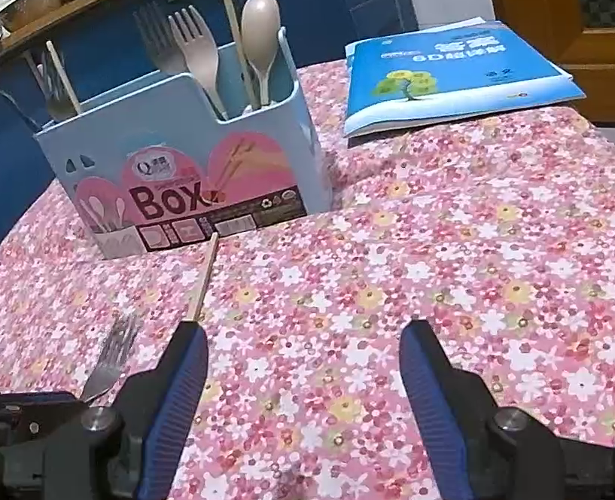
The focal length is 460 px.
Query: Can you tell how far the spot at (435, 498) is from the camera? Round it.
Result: I'd estimate 5 inches.
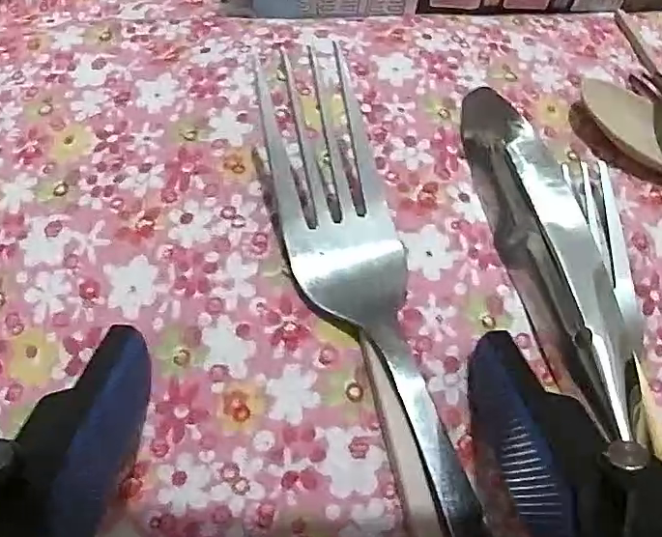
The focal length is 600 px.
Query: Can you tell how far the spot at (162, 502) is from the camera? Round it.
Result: I'd estimate 4 inches.
